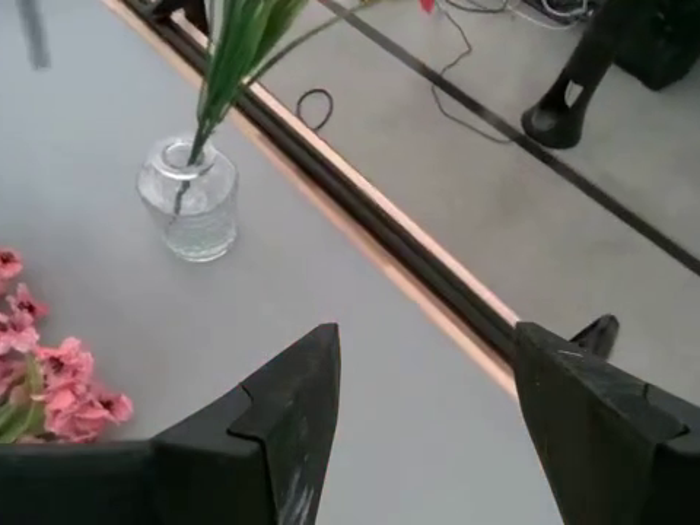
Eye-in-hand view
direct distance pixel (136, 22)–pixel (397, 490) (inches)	24
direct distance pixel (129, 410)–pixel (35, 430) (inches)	2
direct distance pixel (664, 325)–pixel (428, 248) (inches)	61
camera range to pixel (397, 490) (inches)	13
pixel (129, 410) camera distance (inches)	13
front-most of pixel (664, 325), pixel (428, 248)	pixel (428, 248)
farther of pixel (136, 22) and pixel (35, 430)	pixel (136, 22)
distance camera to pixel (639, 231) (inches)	71
